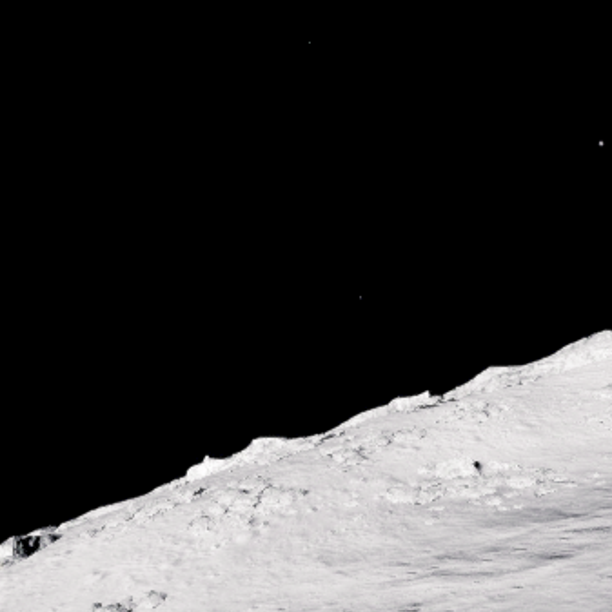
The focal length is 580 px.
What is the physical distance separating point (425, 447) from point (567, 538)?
66.2 ft

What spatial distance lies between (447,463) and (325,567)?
12.6 meters

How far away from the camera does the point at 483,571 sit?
21.5 metres

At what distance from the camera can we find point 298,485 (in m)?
39.6

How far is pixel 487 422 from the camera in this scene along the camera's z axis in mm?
46391

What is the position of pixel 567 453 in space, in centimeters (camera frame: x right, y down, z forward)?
(1709, 979, 3702)

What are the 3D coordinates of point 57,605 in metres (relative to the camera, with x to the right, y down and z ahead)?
(-13.40, 16.40, 31.36)

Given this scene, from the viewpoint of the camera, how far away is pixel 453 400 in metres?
57.2

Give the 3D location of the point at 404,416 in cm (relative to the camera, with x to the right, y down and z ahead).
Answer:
(912, 1052, 5296)

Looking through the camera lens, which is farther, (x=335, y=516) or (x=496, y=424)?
(x=496, y=424)

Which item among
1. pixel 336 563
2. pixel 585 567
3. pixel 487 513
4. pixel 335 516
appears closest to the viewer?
pixel 585 567

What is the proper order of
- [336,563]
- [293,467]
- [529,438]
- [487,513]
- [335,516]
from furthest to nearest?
[293,467], [529,438], [335,516], [487,513], [336,563]

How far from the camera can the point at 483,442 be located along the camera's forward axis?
138 feet

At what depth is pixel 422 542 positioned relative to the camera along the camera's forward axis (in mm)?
27597

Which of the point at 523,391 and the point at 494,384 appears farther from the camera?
the point at 494,384

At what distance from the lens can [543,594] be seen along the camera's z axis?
17.4 meters

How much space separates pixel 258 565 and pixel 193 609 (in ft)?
13.5

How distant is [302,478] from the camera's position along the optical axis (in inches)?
1620

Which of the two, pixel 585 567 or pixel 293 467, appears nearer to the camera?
pixel 585 567

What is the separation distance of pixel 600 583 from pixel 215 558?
21.0m

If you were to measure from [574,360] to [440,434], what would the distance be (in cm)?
2513

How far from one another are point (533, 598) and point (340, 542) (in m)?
13.8

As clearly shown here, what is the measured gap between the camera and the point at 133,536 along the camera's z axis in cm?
3951
